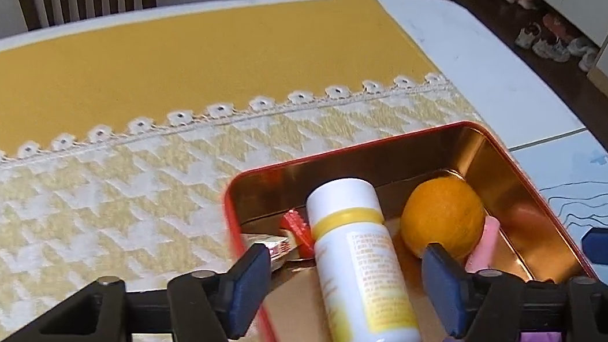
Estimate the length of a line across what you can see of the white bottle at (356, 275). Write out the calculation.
Physical span ≈ 4.4 cm
Opposite edges: (319, 284), (399, 265)
Span in pixels = √((399 - 319)² + (284 - 265)²) = 82 px
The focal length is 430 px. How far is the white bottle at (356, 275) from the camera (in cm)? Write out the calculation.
Distance = focal length × physical span / span in pixels = 430 × 4.4 / 82 = 23.1 cm
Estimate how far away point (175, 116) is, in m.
0.34
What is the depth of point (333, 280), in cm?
21.8
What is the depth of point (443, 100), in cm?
40.7
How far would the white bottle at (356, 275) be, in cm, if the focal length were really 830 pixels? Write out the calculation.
Distance = focal length × physical span / span in pixels = 830 × 4.4 / 82 = 44.5 cm
